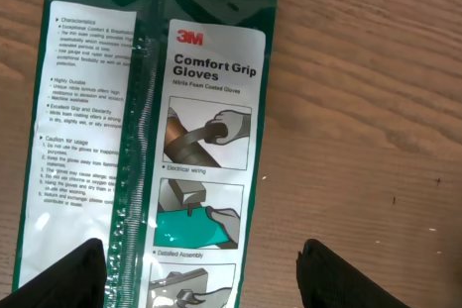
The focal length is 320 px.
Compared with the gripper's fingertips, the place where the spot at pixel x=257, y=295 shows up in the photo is lower.
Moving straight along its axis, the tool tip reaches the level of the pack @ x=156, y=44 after 12 cm.
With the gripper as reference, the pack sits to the left.
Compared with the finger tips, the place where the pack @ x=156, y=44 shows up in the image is higher.
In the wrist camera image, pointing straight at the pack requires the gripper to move up.
